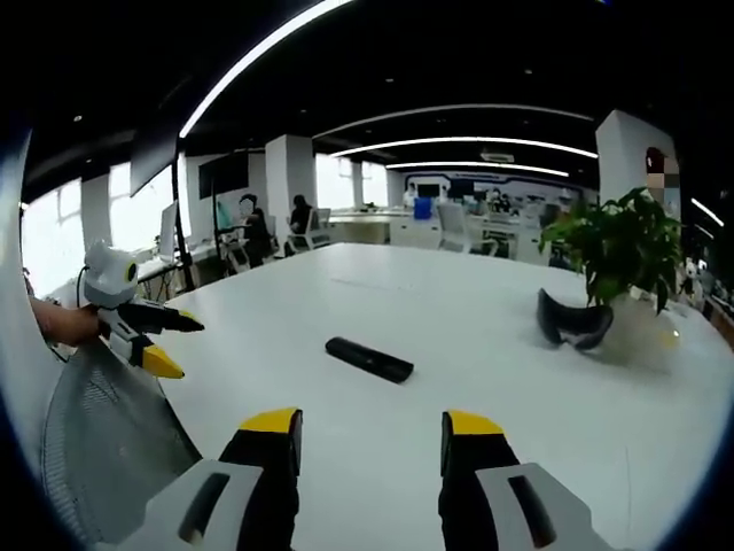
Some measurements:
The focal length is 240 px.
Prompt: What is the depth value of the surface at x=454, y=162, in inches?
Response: I'd estimate 186.1 inches.

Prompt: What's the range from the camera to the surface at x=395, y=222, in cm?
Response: The depth is 288.7 centimeters.

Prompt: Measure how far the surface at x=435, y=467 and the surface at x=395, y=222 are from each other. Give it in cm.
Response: Straight line: 290.6 centimeters.

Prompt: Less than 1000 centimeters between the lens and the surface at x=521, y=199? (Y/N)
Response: Y

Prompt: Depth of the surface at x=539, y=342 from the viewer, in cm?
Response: 36.4 centimeters or so.

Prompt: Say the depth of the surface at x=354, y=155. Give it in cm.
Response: Depth: 509.5 centimeters.

